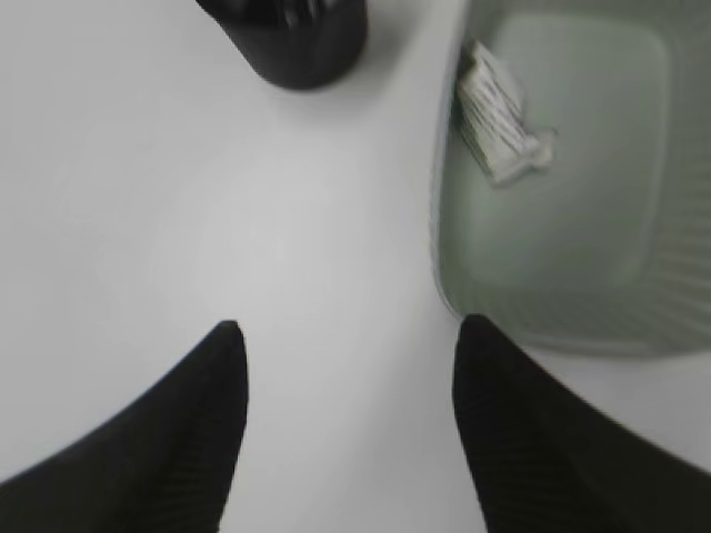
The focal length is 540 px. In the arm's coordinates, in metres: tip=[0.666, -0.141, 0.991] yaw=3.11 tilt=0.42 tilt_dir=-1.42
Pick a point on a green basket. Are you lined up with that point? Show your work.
Green basket: at (556, 238)
Spot straight below the gripper: (375, 282)
Error right in the picture ≈ 0.105 m
Error up in the picture ≈ 0.025 m
Picture right, in the arm's axes = (cos(yaw), sin(yaw)) = (cos(3.11), sin(3.11)) = (-1.000, 0.032)
Picture up, in the arm's axes = (-sin(yaw), cos(yaw)) = (-0.032, -1.000)
Move = error right × picture right + error up × picture up = 0.105 × (-1.000, 0.032) + 0.025 × (-0.032, -1.000) = (-0.106, -0.022) m
Goal = tip + move = (0.666, -0.141) + (-0.106, -0.022) = (0.560, -0.163) m
Distance to move = √((-0.106)² + (-0.022)²) = 0.108 m
Lined up (within 0.02 m)? 0.108 ≥ 0.02, so no
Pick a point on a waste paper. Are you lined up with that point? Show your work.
Waste paper: at (499, 111)
Spot straight below the gripper: (375, 282)
Error right in the picture ≈ 0.065 m
Error up in the picture ≈ 0.090 m
Picture right, in the arm's axes = (cos(yaw), sin(yaw)) = (cos(3.11), sin(3.11)) = (-1.000, 0.032)
Picture up, in the arm's axes = (-sin(yaw), cos(yaw)) = (-0.032, -1.000)
Move = error right × picture right + error up × picture up = 0.065 × (-1.000, 0.032) + 0.090 × (-0.032, -1.000) = (-0.068, -0.088) m
Goal = tip + move = (0.666, -0.141) + (-0.068, -0.088) = (0.598, -0.229) m
Distance to move = √((-0.068)² + (-0.088)²) = 0.111 m
Lined up (within 0.02 m)? 0.111 ≥ 0.02, so no
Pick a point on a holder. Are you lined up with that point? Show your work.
Holder: at (294, 38)
Spot straight below the gripper: (375, 282)
Error right in the picture ≈ -0.035 m
Error up in the picture ≈ 0.119 m
Picture right, in the arm's axes = (cos(yaw), sin(yaw)) = (cos(3.11), sin(3.11)) = (-1.000, 0.032)
Picture up, in the arm's axes = (-sin(yaw), cos(yaw)) = (-0.032, -1.000)
Move = error right × picture right + error up × picture up = -0.035 × (-1.000, 0.032) + 0.119 × (-0.032, -1.000) = (0.031, -0.120) m
Goal = tip + move = (0.666, -0.141) + (0.031, -0.120) = (0.697, -0.261) m
Distance to move = √(0.031² + (-0.120)²) = 0.124 m
Lined up (within 0.02 m)? 0.124 ≥ 0.02, so no
